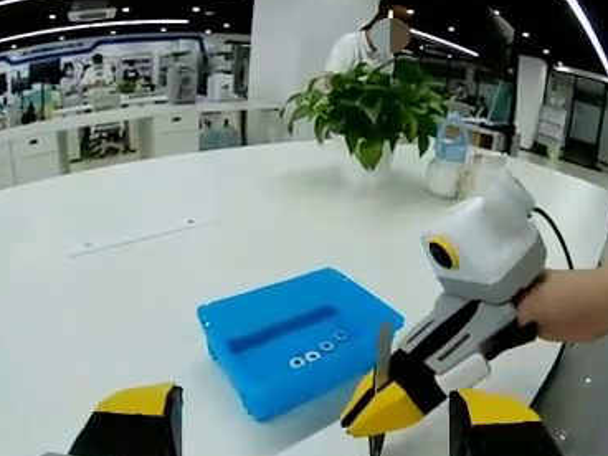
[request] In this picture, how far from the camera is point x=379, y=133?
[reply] about 74.8 centimeters
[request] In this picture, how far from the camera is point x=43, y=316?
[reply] about 34.6 centimeters
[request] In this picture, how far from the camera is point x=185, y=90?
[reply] about 311.8 centimeters
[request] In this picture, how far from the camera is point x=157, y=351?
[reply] about 32.9 centimeters
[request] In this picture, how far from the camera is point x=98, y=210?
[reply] about 66.2 centimeters
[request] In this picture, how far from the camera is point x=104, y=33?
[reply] about 454.0 centimeters
